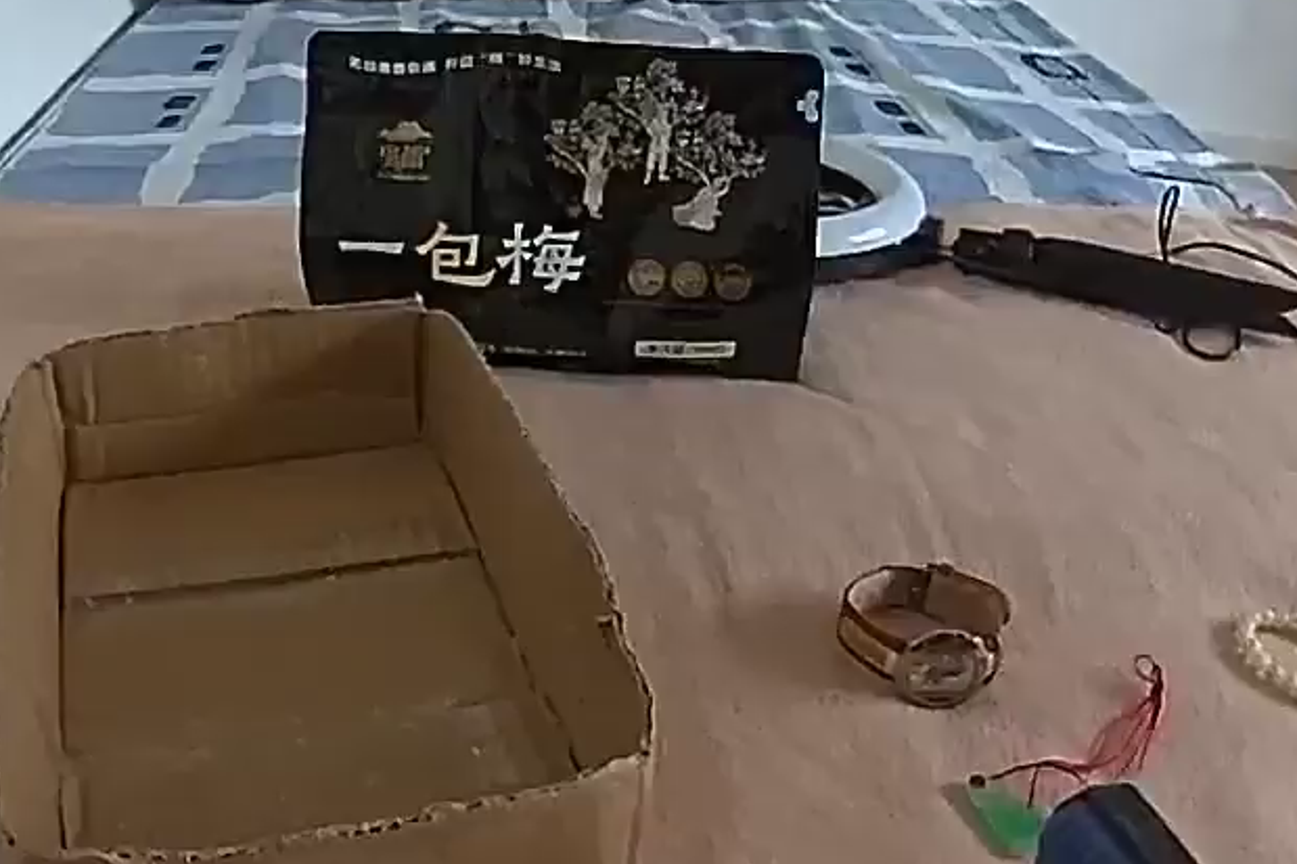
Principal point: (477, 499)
Operator: In cm, what is the displacement from the camera's optical center to the brown-strap watch? Use the axes x forward, y right, z down.
Robot: (44.4, 15.6, 7.4)
